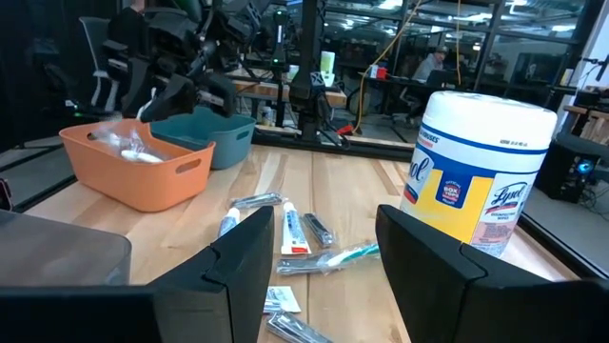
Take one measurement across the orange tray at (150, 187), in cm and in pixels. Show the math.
Physical size ≈ 20.4 cm
Opposite edges: (63, 144), (205, 184)
Apparent size = √((205 - 63)² + (184 - 144)²) = 148 px
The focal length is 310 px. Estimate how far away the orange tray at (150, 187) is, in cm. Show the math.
Distance = focal length · physical size / apparent size = 310 · 20.4 / 148 = 42.7 cm
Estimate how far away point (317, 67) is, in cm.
69.6
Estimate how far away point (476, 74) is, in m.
3.964
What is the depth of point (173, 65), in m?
0.414
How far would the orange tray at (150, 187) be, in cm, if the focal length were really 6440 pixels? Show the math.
Distance = focal length · physical size / apparent size = 6440 · 20.4 / 148 = 887.7 cm
